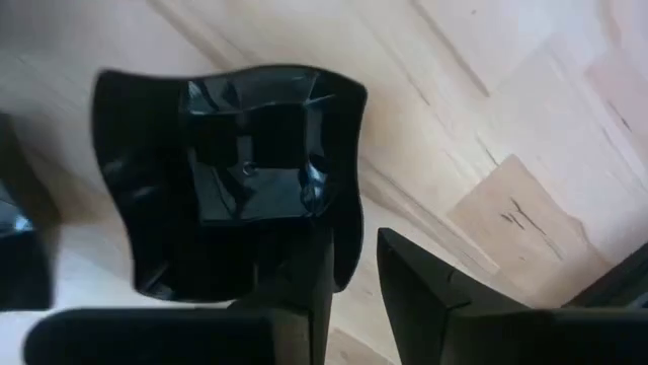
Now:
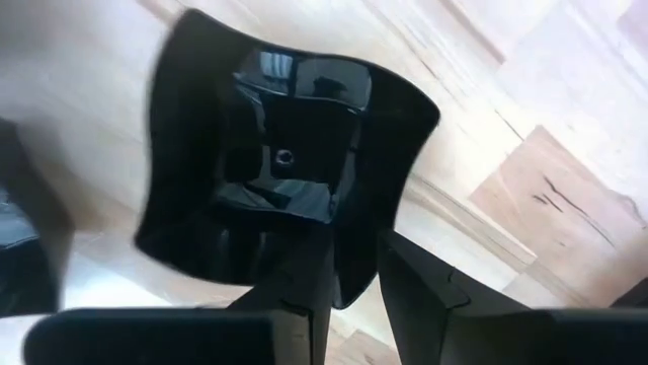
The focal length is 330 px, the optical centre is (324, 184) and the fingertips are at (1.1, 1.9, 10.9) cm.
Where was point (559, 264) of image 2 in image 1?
[517, 275]
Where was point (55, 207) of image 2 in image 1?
[45, 201]
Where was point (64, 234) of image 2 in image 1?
[52, 227]
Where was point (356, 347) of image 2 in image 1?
[333, 344]
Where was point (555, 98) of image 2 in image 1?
[528, 132]
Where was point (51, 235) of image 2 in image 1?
[42, 229]
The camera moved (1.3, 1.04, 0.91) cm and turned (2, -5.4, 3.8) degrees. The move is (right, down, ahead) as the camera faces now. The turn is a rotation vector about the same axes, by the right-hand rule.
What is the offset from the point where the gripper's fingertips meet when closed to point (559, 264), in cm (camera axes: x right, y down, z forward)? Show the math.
Same point in image 1: (517, 275)
Lens distortion: small
With the camera's turn undone = (517, 275) rotated by (-2, 5.4, -3.8) degrees = (570, 279)
Parallax in y = 279 - 264 = 15 px
Pixels from centre = 279 - 184 = 95 px
Depth = (focal length * move down - pixels from centre * move ahead) / parallax = (330 * 1.04 - 95 * 0.91) / 15 = (343.2 - 86.45) / 15 = 256.75 / 15 = 17.1 cm
Right of the camera = (x - centre x) * depth / focal length = (559 - 324) * 17.1 / 330 = 12.2 cm
Down from the camera = (y - centre y) * depth / focal length = (264 - 184) * 17.1 / 330 = 4.1 cm
Offset = (right, down, depth) - fingertips = (12.2, 4.1, 17.1) - (1.1, 1.9, 10.9) = (11.1, 2.2, 6.2) cm
Would the fingertips close on that exact spot? no
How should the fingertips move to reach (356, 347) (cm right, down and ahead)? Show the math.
Same point in image 1: (333, 344)
Lens distortion: small
With the camera's turn undone = (333, 344) rotated by (-2, 5.4, -3.8) degrees = (376, 358)
Parallax in x = 376 - 356 = 20 px
Pixels from centre = 376 - 324 = 52 px
Depth = (focal length * move right - pixels from centre * move ahead) / parallax = (330 * 1.3 - 52 * 0.91) / 20 = (429 - 47.32) / 20 = 381.68 / 20 = 19.1 cm
Right of the camera = (x - centre x) * depth / focal length = (356 - 324) * 19.1 / 330 = 1.9 cm
Down from the camera = (y - centre y) * depth / focal length = (347 - 184) * 19.1 / 330 = 9.4 cm
Offset = (right, down, depth) - fingertips = (1.9, 9.4, 19.1) - (1.1, 1.9, 10.9) = (0.8, 7.5, 8.2) cm
Would the fingertips close on that exact spot? no
